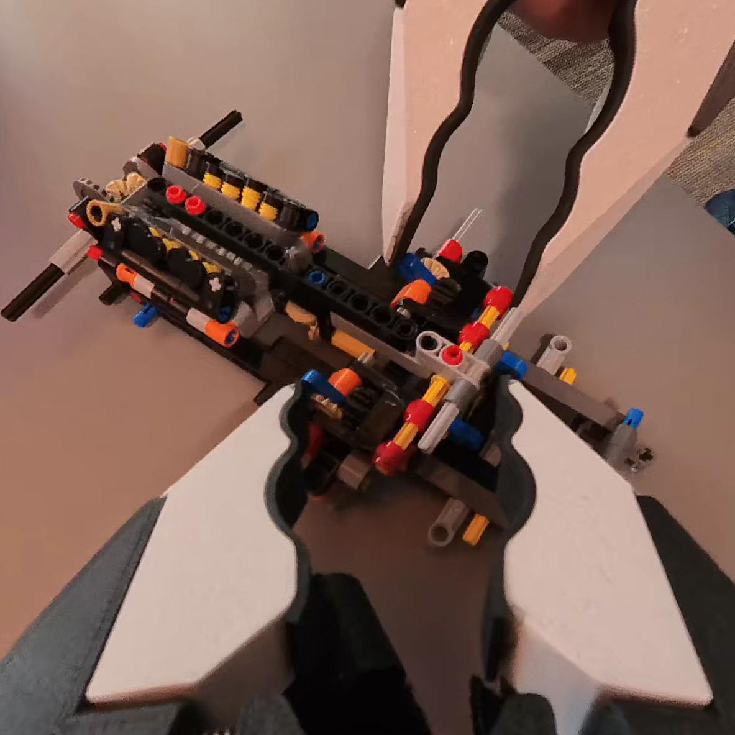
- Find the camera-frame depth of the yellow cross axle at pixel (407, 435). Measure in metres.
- Around 0.138 m
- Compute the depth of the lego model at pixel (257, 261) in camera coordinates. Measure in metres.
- Around 0.167 m
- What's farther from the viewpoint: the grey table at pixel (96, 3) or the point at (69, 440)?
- The grey table at pixel (96, 3)
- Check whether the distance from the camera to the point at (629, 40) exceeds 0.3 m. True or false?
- False
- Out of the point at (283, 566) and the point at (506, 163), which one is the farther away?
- The point at (506, 163)
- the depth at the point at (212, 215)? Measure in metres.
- Around 0.175 m
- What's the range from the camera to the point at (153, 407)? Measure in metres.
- Around 0.179 m
